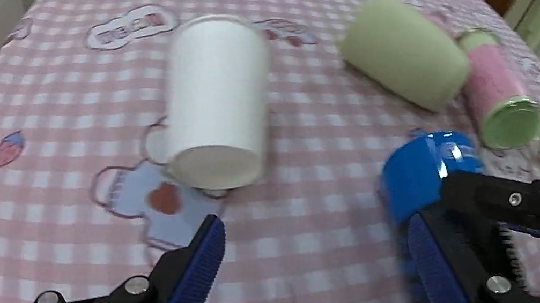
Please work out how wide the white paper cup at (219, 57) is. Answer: 5.6 centimeters.
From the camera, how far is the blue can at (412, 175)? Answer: 17.3 centimeters.
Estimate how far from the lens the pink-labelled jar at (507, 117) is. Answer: 25.9 centimeters.
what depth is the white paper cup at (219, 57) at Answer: 17.5 centimeters.
